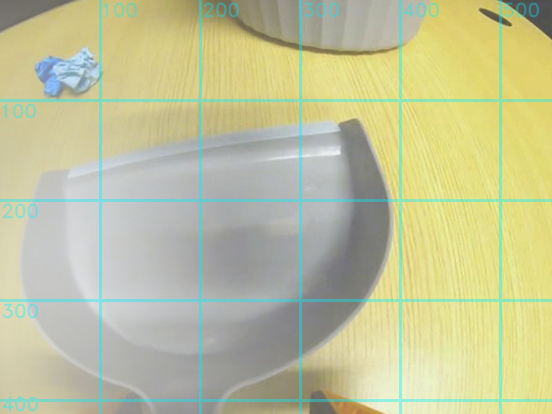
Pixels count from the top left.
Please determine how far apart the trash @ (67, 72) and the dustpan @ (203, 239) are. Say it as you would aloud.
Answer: Twenty centimetres
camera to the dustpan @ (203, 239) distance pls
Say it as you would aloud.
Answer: Seventeen centimetres
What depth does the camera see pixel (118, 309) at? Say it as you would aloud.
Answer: Sixteen centimetres
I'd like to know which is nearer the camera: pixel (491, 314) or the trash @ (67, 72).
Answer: Pixel (491, 314)
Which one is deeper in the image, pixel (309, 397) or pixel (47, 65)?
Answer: Pixel (47, 65)
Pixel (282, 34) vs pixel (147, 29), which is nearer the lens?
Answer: Pixel (282, 34)
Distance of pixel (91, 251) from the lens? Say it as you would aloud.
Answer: Seventeen centimetres
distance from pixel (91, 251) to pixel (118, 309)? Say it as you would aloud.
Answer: Four centimetres
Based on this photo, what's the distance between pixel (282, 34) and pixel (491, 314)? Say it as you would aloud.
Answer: Twenty-six centimetres
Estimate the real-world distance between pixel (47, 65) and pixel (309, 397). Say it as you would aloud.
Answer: Thirty-five centimetres
